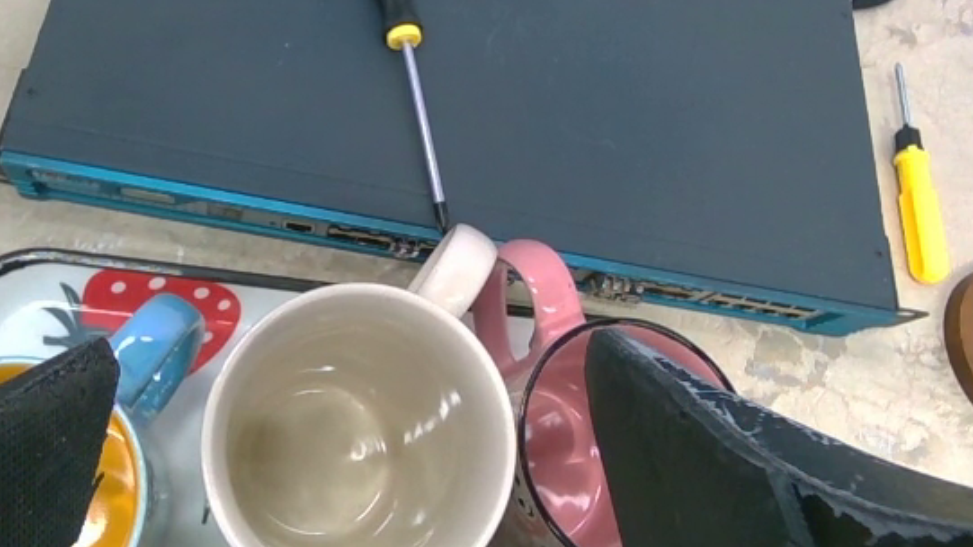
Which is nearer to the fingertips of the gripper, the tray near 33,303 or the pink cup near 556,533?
pink cup

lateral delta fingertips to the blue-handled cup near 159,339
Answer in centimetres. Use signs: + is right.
-7.3

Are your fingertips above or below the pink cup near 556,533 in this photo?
above

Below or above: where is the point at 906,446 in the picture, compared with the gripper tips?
below

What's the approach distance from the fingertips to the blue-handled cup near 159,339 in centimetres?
6.4

